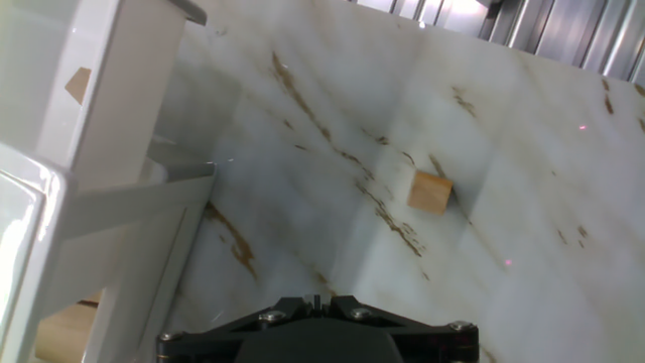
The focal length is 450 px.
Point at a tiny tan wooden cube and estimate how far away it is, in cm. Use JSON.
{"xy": [430, 190], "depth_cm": 38.0}
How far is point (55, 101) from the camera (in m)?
0.344
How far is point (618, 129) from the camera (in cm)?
38.0
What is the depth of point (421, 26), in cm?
40.0
